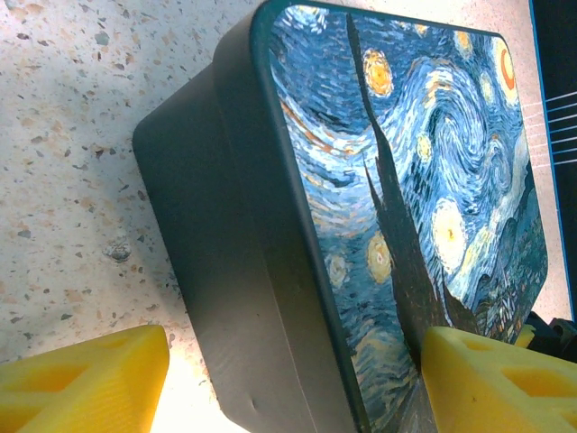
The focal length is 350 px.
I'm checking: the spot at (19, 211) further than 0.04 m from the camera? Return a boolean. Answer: true
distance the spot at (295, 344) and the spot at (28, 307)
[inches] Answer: 3.0 in
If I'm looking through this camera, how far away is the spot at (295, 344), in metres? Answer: 0.079 m
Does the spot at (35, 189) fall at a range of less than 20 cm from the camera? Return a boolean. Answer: true
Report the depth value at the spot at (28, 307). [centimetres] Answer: 9.8 cm
